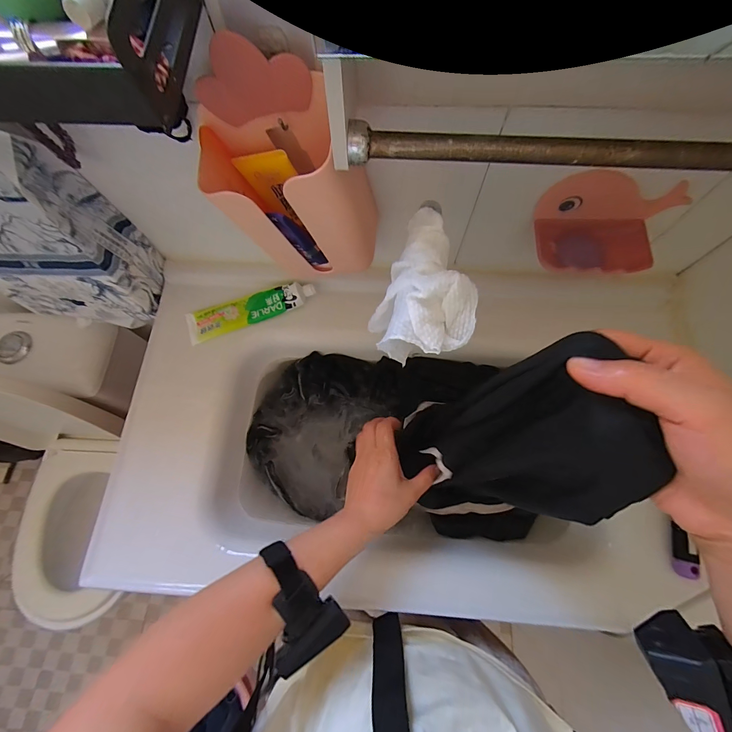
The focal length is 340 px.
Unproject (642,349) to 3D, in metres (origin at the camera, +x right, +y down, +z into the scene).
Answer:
(0.150, -0.009, 0.185)

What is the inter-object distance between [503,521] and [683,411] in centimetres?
39.2

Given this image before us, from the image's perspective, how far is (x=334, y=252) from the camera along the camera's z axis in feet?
1.308

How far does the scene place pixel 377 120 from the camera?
1.031ft

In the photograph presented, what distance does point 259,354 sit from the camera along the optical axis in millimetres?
552

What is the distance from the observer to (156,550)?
452 millimetres

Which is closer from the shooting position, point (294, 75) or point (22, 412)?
point (294, 75)

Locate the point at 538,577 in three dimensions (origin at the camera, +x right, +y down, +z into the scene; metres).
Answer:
(0.226, 0.276, 0.446)

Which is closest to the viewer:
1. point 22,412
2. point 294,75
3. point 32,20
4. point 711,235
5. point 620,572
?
point 32,20

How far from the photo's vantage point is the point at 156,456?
18.99 inches

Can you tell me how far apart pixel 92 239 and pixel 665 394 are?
59.4cm

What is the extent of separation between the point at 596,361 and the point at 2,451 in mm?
1482

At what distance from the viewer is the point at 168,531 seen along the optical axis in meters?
0.458

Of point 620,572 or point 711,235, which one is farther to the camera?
point 711,235

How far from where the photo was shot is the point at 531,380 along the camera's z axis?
212mm

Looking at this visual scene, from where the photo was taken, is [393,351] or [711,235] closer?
[393,351]

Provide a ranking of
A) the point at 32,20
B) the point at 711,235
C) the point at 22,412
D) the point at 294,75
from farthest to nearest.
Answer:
1. the point at 22,412
2. the point at 711,235
3. the point at 294,75
4. the point at 32,20

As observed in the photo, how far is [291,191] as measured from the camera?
29.8 centimetres

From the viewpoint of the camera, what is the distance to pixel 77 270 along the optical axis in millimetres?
461

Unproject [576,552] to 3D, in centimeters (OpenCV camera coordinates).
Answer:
(27.9, 24.8, 45.2)

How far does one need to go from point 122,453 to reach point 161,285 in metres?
0.265

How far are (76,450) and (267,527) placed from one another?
30.87 inches

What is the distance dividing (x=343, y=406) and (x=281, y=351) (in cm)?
14.1
